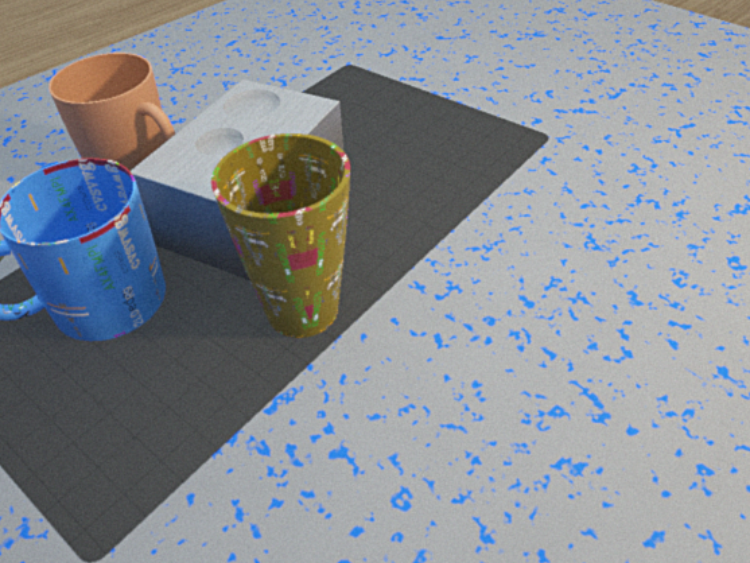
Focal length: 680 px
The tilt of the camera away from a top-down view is 44 degrees.
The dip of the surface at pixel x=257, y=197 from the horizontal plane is 83 degrees.
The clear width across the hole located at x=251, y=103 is 4.5 cm.
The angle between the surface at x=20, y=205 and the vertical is 1 degree.
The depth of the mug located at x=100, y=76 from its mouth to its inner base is 8.7 cm.
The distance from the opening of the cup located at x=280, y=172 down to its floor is 11.6 cm.
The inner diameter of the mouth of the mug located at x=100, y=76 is 7.8 cm.
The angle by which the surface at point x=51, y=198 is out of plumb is 1 degree.
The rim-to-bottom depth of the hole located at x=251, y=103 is 0.4 cm.
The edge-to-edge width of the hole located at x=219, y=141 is 3.6 cm.
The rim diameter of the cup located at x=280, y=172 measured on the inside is 7.4 cm.
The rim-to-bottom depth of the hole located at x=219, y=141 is 0.6 cm.
